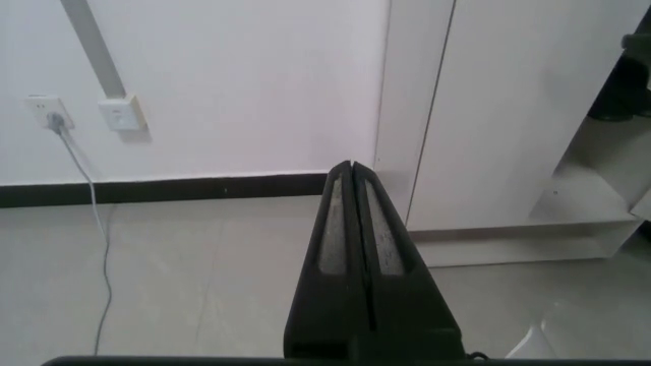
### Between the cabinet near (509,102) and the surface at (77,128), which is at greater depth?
The surface at (77,128).

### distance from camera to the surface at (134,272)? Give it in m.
About 0.615 meters.

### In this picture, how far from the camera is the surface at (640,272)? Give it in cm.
About 63.8 centimeters.

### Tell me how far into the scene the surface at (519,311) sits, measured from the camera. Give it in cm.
About 57.7 centimeters.

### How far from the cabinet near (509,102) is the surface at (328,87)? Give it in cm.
About 31.0 centimeters.

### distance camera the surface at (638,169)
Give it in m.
About 0.544 meters.

